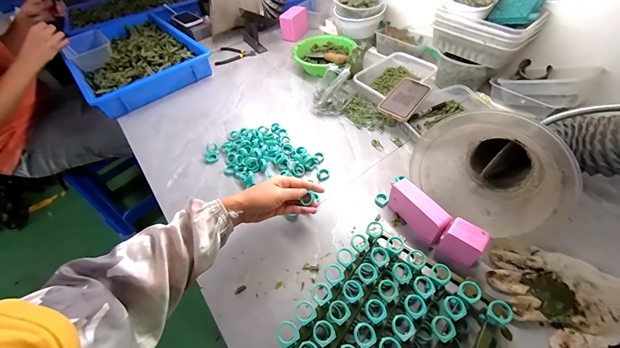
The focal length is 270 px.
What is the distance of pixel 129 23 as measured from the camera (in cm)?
114.2

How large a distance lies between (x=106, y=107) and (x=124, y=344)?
0.71 metres

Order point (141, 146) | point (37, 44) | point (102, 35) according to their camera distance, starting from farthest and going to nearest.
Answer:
point (102, 35)
point (37, 44)
point (141, 146)

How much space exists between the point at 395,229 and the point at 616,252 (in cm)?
35.8

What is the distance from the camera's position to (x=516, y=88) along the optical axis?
659mm

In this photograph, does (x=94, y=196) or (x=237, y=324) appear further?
(x=94, y=196)

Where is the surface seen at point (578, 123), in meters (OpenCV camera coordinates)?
(0.488, -0.092, 0.486)

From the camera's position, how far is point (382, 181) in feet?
1.90

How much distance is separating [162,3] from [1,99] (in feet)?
2.32

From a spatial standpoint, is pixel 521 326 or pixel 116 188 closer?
pixel 521 326

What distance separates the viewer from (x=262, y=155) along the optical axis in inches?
24.84

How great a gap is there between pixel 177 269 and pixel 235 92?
2.021ft

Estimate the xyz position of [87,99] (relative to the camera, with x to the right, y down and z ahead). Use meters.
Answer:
(-0.618, -0.208, 0.743)

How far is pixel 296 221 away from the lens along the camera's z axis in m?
0.53

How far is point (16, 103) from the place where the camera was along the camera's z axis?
2.837ft

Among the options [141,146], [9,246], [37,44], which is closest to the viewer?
[141,146]

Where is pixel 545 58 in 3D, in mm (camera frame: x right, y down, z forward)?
(586, -289, 664)

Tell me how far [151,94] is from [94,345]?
0.76 metres

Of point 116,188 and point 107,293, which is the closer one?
point 107,293

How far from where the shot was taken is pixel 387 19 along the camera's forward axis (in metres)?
0.95

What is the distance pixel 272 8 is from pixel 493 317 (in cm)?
114.5

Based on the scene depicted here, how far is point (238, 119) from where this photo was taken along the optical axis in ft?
2.51

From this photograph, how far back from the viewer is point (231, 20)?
1.04 meters
